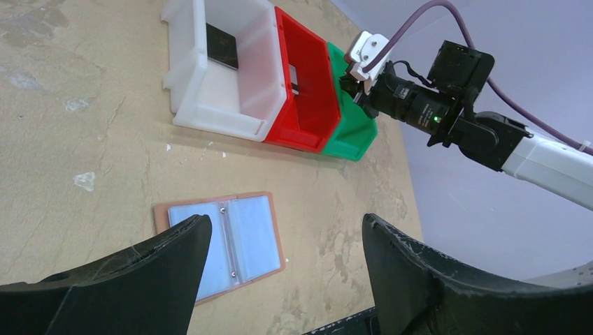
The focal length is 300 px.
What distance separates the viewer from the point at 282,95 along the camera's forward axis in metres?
0.363

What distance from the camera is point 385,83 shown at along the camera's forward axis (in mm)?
429

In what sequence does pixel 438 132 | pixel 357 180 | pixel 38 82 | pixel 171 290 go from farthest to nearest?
pixel 357 180 → pixel 438 132 → pixel 38 82 → pixel 171 290

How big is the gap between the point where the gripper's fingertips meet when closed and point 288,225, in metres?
0.284

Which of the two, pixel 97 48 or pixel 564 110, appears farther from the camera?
pixel 564 110

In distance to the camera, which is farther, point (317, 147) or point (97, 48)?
point (317, 147)

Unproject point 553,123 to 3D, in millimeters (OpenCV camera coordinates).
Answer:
(558, -103, 657)

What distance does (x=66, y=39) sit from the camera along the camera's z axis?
0.893 ft

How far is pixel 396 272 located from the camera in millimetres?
98

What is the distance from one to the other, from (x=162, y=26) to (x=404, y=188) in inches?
25.60

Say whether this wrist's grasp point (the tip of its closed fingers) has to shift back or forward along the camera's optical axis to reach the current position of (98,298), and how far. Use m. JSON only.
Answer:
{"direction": "back", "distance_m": 0.083}

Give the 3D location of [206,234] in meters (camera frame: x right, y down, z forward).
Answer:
(-0.044, 0.030, 0.139)

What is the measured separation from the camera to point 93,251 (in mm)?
246

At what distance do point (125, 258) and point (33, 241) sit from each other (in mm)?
202

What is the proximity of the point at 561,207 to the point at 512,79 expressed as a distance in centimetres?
31.7

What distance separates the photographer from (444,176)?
0.801 meters

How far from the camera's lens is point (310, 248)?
1.470ft

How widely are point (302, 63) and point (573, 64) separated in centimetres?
60.8

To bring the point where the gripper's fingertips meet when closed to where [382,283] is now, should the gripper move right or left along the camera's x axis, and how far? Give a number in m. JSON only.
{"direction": "right", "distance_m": 0.039}

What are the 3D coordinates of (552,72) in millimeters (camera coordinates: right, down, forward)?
(567, -220, 669)

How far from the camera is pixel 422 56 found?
2.943 feet

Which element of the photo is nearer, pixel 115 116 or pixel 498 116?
pixel 115 116

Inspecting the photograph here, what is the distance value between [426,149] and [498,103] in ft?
0.663

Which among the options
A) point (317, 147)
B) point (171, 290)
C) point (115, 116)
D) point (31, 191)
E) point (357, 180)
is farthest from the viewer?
point (357, 180)

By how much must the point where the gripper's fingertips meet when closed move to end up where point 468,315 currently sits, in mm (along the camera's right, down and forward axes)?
(40, 3, -91)

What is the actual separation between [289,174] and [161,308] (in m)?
0.365

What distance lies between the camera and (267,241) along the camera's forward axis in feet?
1.240
